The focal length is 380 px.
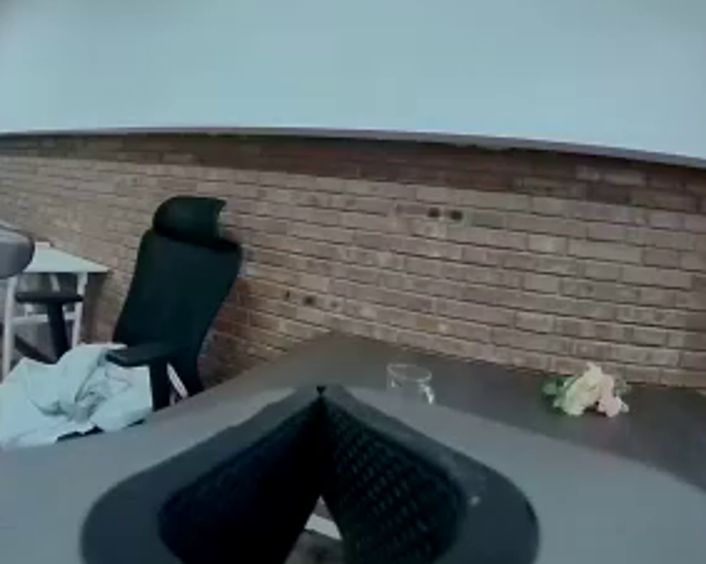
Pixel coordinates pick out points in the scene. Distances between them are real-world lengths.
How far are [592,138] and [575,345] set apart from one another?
596 millimetres

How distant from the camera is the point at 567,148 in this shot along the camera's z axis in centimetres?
93.2

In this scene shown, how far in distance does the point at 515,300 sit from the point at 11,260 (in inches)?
45.60

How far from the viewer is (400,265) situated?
1.210 metres

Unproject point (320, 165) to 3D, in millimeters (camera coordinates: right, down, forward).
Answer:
(-114, -407, 1277)

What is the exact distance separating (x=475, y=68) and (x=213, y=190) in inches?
42.53

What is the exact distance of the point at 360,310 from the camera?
125.8 cm

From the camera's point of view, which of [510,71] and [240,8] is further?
[240,8]

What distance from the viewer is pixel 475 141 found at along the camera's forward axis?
1.030 m

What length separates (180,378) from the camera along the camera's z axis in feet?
3.951

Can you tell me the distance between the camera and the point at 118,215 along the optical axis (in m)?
1.620

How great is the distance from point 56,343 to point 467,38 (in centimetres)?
169.1

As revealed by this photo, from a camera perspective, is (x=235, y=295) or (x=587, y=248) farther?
(x=235, y=295)

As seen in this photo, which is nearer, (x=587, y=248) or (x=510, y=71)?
(x=510, y=71)

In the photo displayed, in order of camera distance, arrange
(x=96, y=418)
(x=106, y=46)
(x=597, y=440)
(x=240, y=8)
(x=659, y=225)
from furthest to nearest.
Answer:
1. (x=106, y=46)
2. (x=240, y=8)
3. (x=659, y=225)
4. (x=96, y=418)
5. (x=597, y=440)

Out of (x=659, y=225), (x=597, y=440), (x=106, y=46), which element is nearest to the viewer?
(x=597, y=440)

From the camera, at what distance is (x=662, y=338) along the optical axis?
966 millimetres

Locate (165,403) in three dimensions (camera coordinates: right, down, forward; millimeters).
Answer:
(-498, 343, 964)

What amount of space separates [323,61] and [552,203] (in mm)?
870

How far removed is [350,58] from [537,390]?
1125 mm

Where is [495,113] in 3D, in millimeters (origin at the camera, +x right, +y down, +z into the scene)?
(409, -461, 955)

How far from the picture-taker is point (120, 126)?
1.426m

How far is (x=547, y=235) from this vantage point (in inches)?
41.86
